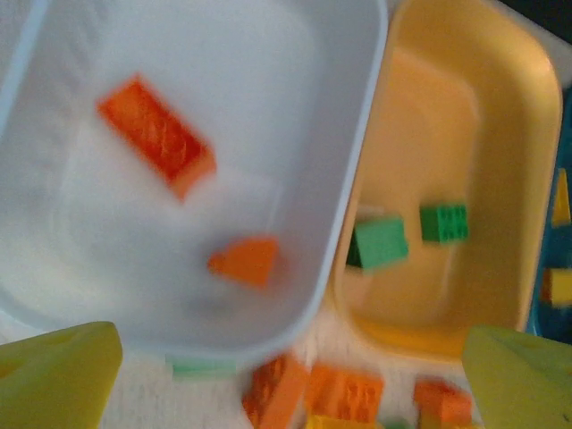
Horizontal side of the long orange-red brick at pixel [156, 136] where the fingertips appear: right
The sideways direction that takes the gripper away from the smaller orange-red brick at pixel [246, 261] is right.
Measured against the long orange-red brick at pixel [156, 136], the orange-yellow tray at pixel [500, 134] falls to the right in the image.
the depth move for the long orange-red brick at pixel [156, 136] to reach the orange-yellow tray at pixel [500, 134], relative to the camera, is farther
The vertical direction in the image that takes the gripper away from the long orange-red brick at pixel [156, 136] is down.
